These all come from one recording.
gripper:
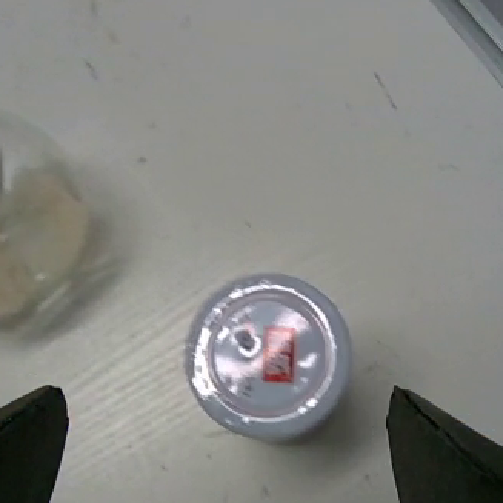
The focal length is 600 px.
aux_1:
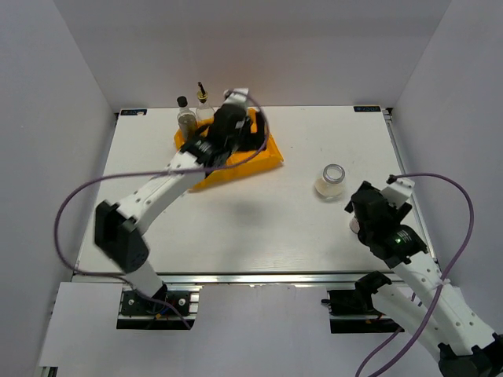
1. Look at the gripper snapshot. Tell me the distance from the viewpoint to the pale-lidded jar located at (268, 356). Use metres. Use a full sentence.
Looking through the camera, the pale-lidded jar located at (268, 356) is about 0.221 m away.
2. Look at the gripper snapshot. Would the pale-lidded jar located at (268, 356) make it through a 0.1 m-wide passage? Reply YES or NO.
YES.
